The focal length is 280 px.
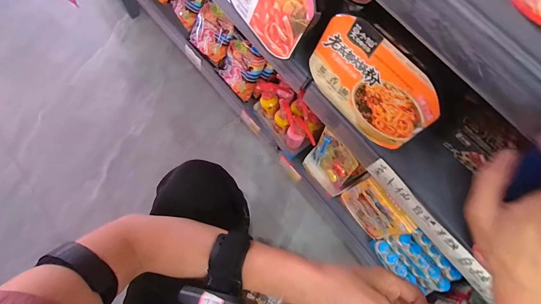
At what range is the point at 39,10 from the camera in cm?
99.6

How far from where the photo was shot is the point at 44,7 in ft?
3.300

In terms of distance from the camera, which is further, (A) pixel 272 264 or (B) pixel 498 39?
(A) pixel 272 264

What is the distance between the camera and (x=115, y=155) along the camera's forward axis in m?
0.816

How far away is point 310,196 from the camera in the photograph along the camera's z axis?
77.0 cm

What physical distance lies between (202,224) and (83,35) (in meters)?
1.114

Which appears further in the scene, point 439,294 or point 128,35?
point 128,35

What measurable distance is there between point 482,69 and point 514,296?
0.586ft

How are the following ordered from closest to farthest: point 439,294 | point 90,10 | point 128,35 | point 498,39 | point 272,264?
point 498,39, point 272,264, point 439,294, point 128,35, point 90,10

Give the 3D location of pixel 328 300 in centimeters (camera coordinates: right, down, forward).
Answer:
(5.3, 13.7, 25.9)

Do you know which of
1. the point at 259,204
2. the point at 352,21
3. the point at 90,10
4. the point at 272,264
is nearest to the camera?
the point at 272,264

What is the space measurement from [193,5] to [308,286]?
72.4cm

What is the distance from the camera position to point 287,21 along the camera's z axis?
417 millimetres

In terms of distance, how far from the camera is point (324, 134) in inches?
22.12

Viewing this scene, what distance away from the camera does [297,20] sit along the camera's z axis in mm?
404

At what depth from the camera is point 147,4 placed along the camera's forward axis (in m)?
0.875

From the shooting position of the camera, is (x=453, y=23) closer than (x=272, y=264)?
Yes

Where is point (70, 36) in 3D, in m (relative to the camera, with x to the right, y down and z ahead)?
(-0.750, -0.434, 1.050)

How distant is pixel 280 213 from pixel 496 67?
625 millimetres

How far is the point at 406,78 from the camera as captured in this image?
0.349 meters

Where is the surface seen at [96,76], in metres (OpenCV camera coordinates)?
(-0.544, -0.235, 0.874)

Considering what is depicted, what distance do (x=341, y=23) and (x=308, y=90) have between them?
129mm

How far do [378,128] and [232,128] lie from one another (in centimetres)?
51.4
